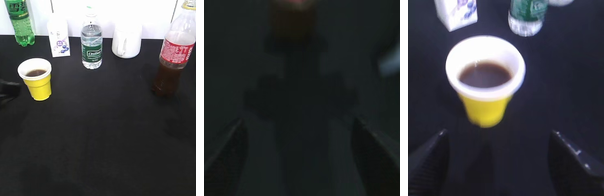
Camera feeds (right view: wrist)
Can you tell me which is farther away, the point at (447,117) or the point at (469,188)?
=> That's the point at (447,117).
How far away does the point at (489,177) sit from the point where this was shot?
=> Around 21.0 cm.
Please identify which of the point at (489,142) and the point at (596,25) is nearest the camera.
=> The closer one is the point at (489,142).
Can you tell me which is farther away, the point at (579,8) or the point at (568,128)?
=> The point at (579,8) sits farther back.
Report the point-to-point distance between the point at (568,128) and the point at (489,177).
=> It comes to 10.8 cm.
